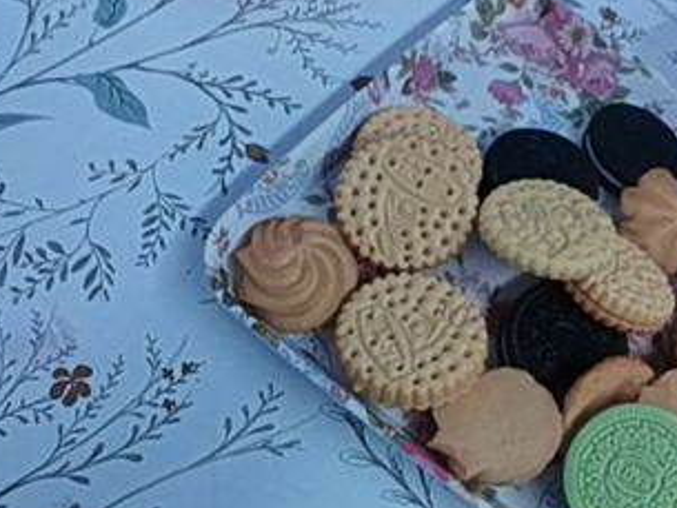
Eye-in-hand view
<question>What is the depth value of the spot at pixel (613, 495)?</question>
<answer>I'd estimate 0.206 meters.</answer>
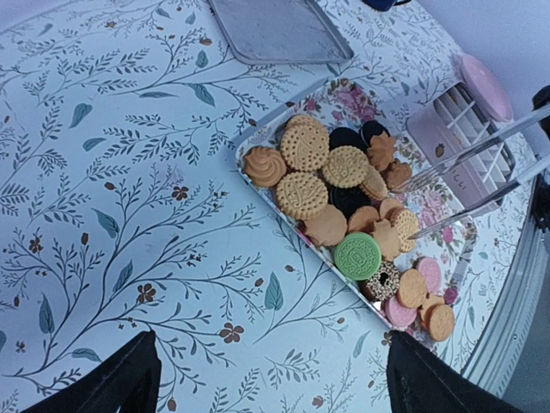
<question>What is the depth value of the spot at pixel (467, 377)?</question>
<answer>I'd estimate 0.282 meters.</answer>
